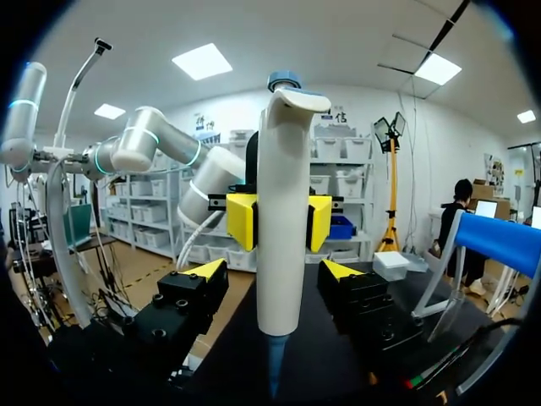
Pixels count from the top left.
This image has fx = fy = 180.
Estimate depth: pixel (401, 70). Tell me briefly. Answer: The depth of pixel (401, 70) is 144.2 cm.
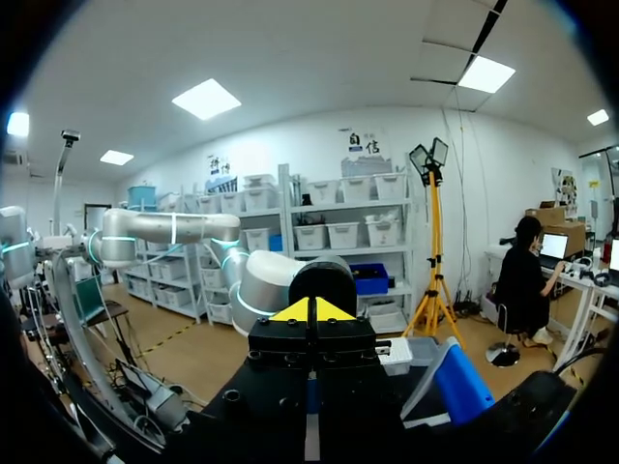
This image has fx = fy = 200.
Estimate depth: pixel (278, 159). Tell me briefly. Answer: The depth of pixel (278, 159) is 247.4 cm.
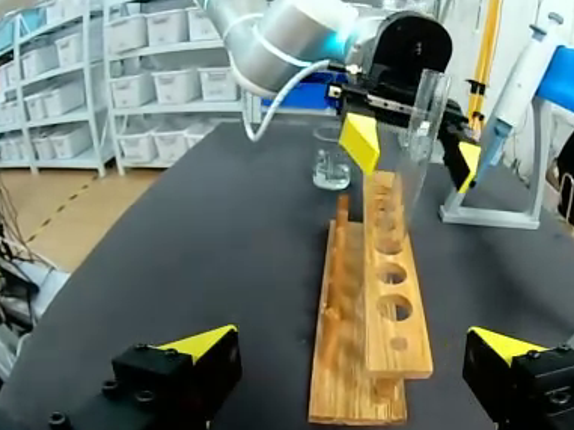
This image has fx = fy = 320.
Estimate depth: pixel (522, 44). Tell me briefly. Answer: The depth of pixel (522, 44) is 169.1 cm.
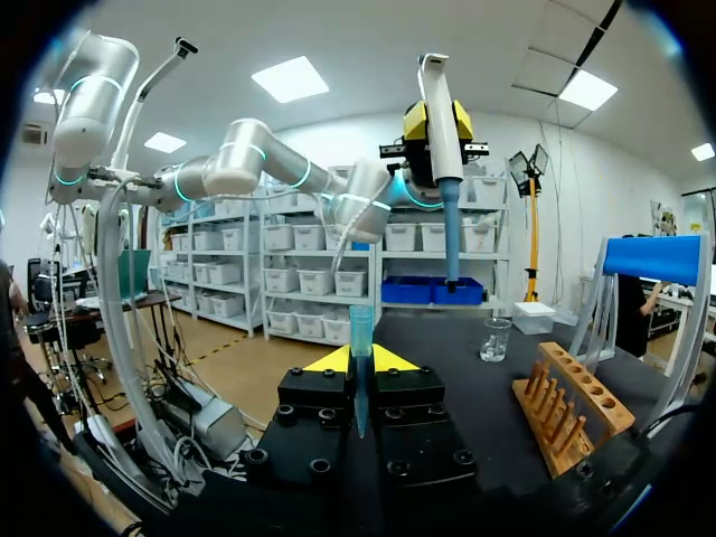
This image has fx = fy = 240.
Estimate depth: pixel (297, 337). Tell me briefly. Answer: The depth of pixel (297, 337) is 218.9 cm.
